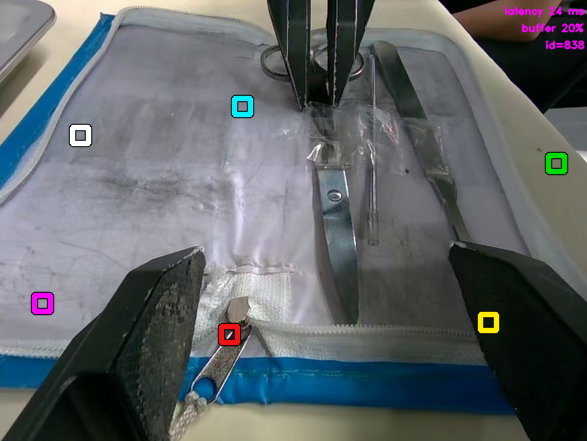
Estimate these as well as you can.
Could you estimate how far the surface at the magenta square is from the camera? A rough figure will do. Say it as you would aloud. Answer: ninety-four millimetres
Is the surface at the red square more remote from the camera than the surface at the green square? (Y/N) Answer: N
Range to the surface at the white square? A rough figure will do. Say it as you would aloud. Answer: one hundred thirty-seven millimetres
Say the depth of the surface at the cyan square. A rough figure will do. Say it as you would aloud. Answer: one hundred fifty-five millimetres
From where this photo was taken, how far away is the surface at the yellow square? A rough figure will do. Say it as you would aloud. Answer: seventy-nine millimetres
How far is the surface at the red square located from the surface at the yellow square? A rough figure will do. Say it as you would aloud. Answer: sixty-one millimetres
